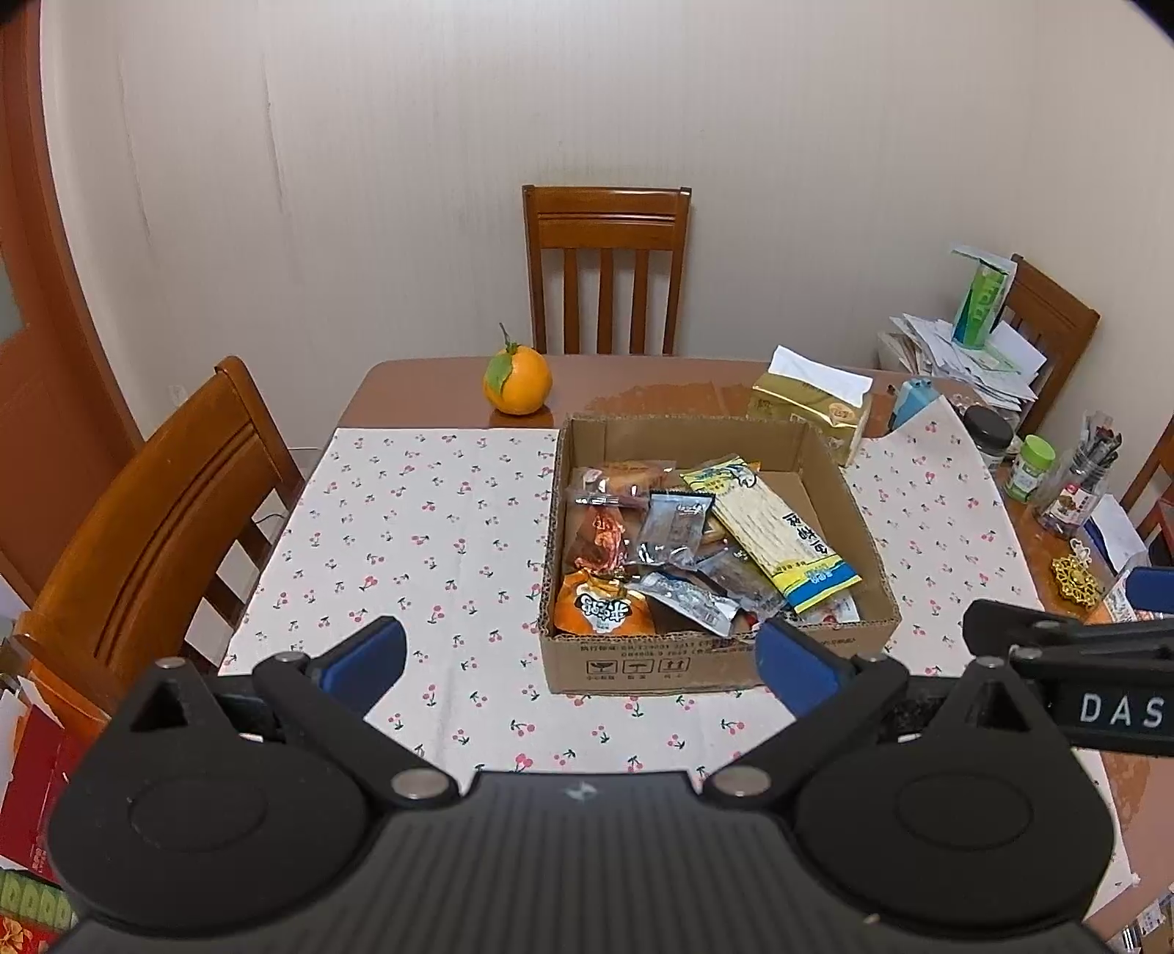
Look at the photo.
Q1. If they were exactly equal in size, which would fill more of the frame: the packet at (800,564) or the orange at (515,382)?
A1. The packet.

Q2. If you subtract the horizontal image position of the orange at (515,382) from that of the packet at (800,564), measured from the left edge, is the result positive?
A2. Yes.

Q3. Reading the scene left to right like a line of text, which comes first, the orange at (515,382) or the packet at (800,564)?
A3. The orange.

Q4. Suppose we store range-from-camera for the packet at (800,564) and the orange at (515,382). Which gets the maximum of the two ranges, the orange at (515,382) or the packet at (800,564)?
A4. The orange.

